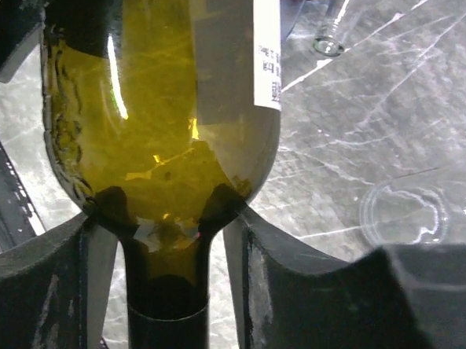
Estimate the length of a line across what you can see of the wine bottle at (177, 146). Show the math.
True size: about 6.8 cm
Endpoints: (47, 146), (277, 146)
Apparent size = 277 - 47 = 230 px
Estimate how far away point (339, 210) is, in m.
0.412
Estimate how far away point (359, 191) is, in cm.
41.4
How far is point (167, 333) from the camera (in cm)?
11.3
